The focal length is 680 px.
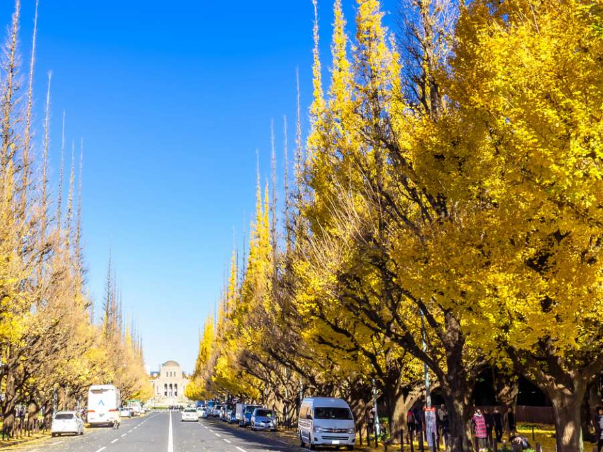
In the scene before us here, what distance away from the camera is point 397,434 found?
32.3 m

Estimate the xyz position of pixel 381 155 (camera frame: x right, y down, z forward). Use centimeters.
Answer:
(238, -220, 2222)

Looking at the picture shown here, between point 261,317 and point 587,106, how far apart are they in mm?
31112

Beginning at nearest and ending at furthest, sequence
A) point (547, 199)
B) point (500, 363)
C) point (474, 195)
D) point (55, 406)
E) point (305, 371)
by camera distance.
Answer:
point (547, 199) < point (474, 195) < point (500, 363) < point (305, 371) < point (55, 406)

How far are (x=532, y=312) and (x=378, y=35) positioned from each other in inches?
502

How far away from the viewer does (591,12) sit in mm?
12399

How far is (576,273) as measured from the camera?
48.4ft

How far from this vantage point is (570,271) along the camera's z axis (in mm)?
14828

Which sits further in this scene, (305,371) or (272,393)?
(272,393)

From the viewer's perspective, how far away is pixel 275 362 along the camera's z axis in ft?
172

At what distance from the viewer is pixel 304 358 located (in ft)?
116

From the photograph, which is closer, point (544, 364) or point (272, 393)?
point (544, 364)

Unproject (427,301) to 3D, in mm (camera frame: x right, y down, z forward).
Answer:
(3686, 2316, 21784)

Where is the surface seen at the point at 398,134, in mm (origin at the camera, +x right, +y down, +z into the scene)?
(2771, -2711, 21250)

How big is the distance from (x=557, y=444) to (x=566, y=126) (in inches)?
334

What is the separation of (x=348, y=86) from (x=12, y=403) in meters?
25.3

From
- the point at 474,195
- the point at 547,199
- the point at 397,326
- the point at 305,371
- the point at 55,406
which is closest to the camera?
the point at 547,199

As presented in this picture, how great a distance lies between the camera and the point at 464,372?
24.2 metres

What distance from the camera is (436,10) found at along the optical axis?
2081cm

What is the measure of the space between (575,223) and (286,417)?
46.9 meters

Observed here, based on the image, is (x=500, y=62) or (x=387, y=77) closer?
(x=500, y=62)

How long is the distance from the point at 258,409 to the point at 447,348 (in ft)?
108

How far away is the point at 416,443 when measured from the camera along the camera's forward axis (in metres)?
31.9
